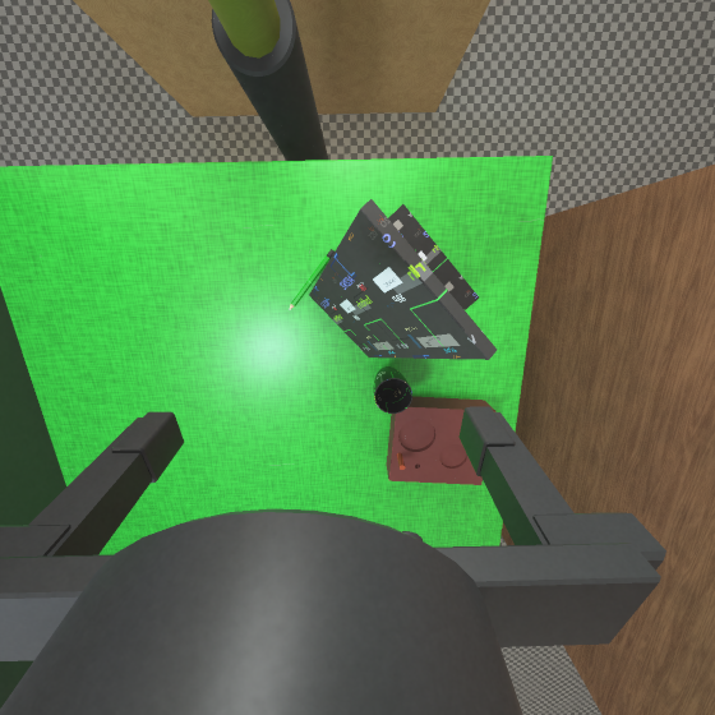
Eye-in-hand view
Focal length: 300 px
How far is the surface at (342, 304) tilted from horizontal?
68°
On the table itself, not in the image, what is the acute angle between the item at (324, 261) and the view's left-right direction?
51°
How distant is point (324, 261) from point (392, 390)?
21 centimetres
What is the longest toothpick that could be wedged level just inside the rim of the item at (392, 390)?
5 centimetres
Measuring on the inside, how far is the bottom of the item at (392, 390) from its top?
6 centimetres
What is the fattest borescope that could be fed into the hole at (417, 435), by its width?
5 centimetres
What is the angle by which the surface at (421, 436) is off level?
0°
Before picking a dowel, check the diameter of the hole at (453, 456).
4 centimetres
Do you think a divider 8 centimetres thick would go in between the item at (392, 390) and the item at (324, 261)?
yes
